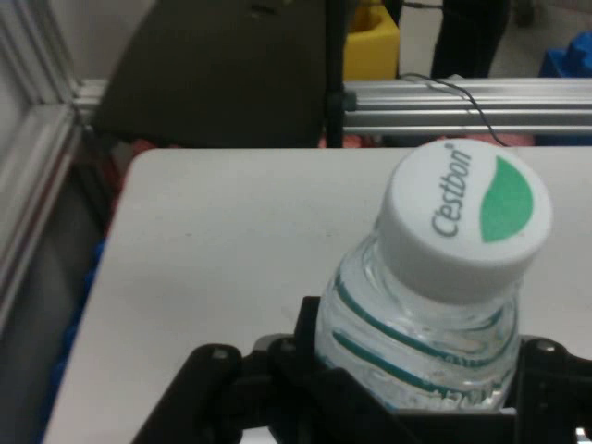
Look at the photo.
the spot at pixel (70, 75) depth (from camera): 29.7 in
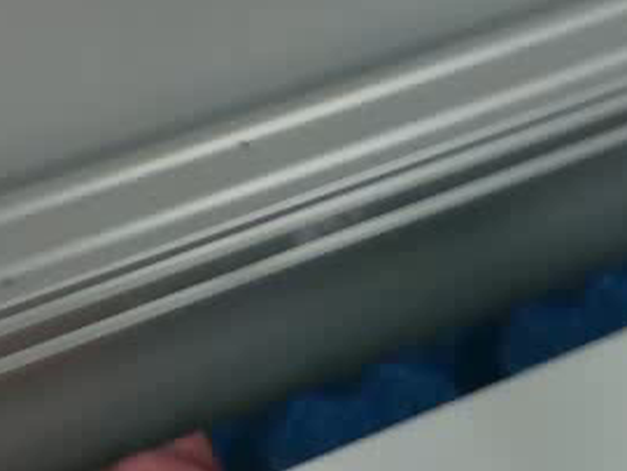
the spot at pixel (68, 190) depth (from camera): 20.6 in
